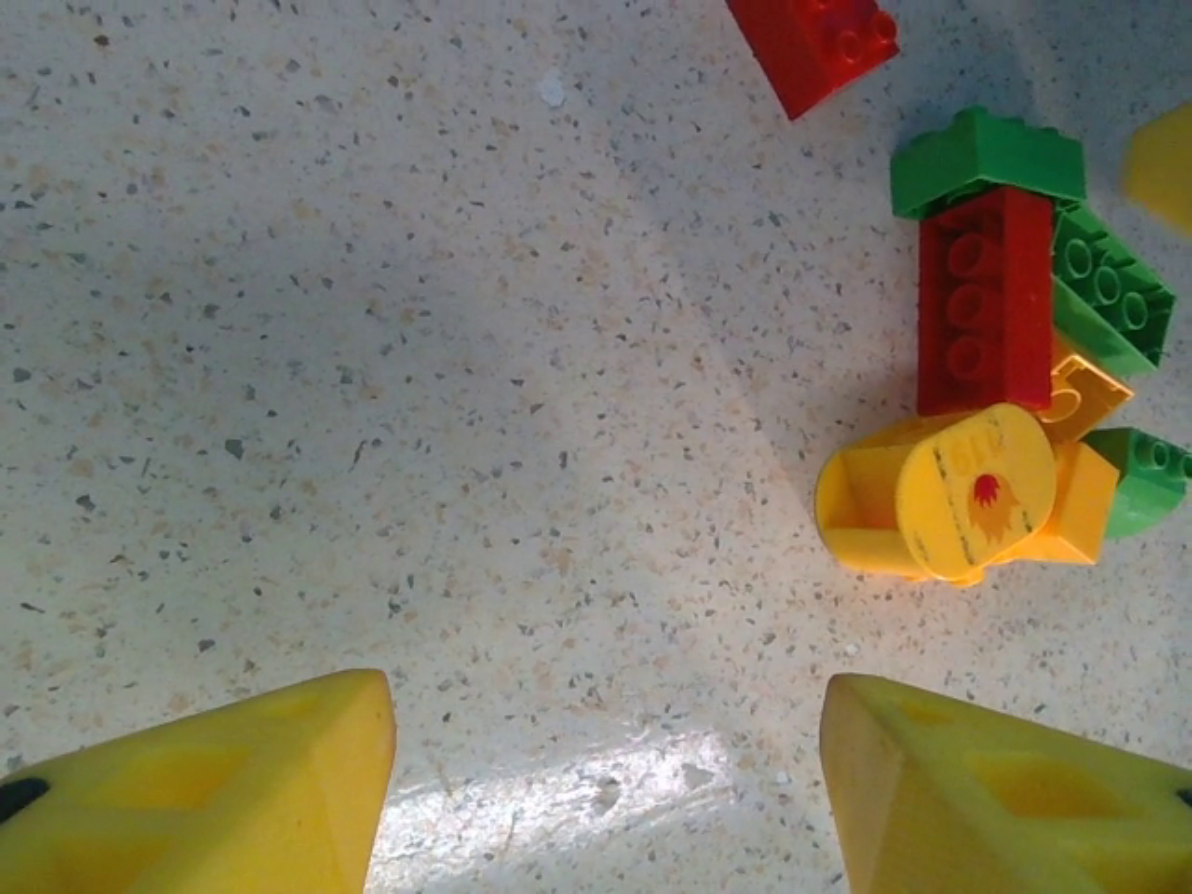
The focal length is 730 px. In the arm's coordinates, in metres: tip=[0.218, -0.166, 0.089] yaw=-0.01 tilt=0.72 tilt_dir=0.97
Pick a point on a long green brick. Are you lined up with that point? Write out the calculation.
Long green brick: at (1110, 302)
Going straight down, the gripper lands at: (453, 630)
Gap right in the image: about 0.208 m
Gap up in the image: about 0.098 m
Image right, in the arm's axes = (cos(yaw), sin(yaw)) = (cos(-0.01), sin(-0.01)) = (1.000, -0.010)
Image up, in the arm's axes = (-sin(yaw), cos(yaw)) = (0.010, 1.000)
Move = gap right * image right + gap up * image up = 0.208 * (1.000, -0.010) + 0.098 * (0.010, 1.000) = (0.209, 0.096) m
Target = tip + move = (0.218, -0.166) + (0.209, 0.096) = (0.427, -0.070) m
Distance to move = sqrt(0.209^2 + 0.096^2) = 0.230 m
Lined up (within 0.02 m)? 0.230 >= 0.02, so no
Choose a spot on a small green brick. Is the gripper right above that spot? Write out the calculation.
Small green brick: at (982, 149)
Going straight down, the gripper lands at: (453, 630)
Gap right in the image: about 0.140 m
Gap up in the image: about 0.131 m
Image right, in the arm's axes = (cos(yaw), sin(yaw)) = (cos(-0.01), sin(-0.01)) = (1.000, -0.010)
Image up, in the arm's axes = (-sin(yaw), cos(yaw)) = (0.010, 1.000)
Move = gap right * image right + gap up * image up = 0.140 * (1.000, -0.010) + 0.131 * (0.010, 1.000) = (0.141, 0.130) m
Target = tip + move = (0.218, -0.166) + (0.141, 0.130) = (0.359, -0.036) m
Distance to move = sqrt(0.141^2 + 0.130^2) = 0.192 m
Lined up (within 0.02 m)? 0.192 >= 0.02, so no
